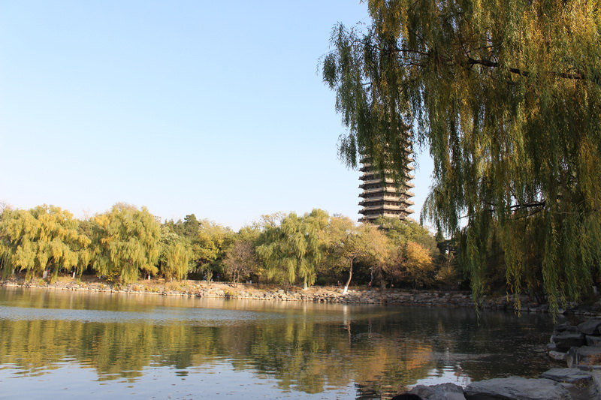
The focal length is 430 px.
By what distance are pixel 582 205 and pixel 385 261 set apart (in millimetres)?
34486

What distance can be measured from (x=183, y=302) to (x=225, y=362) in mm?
20072

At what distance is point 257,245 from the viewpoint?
42.5 metres

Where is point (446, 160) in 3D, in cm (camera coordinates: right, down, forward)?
(189, -51, 559)

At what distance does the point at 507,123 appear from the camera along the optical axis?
18.4 ft

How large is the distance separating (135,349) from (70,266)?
28969 millimetres

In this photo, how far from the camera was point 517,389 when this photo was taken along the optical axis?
221 inches

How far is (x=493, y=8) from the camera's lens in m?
5.20

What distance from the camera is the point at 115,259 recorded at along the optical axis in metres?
35.0

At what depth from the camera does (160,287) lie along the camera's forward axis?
125ft

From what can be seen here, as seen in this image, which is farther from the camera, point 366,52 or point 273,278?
point 273,278

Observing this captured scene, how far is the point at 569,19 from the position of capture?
5.05m

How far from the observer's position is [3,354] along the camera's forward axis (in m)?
9.19

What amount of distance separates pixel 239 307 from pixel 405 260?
66.7 feet

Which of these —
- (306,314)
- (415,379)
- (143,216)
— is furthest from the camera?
(143,216)

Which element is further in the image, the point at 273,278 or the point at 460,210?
the point at 273,278

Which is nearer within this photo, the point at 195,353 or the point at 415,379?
the point at 415,379

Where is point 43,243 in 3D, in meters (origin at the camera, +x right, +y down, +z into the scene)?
(-20.43, 3.47, 34.38)

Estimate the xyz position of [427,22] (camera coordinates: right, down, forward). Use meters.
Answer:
(1.67, -2.34, 5.70)

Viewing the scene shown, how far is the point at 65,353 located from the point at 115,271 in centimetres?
2930

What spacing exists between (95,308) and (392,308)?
64.1 ft

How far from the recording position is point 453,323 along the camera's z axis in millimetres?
20578

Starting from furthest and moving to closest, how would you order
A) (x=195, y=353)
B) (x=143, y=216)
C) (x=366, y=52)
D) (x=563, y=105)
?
(x=143, y=216) → (x=195, y=353) → (x=366, y=52) → (x=563, y=105)
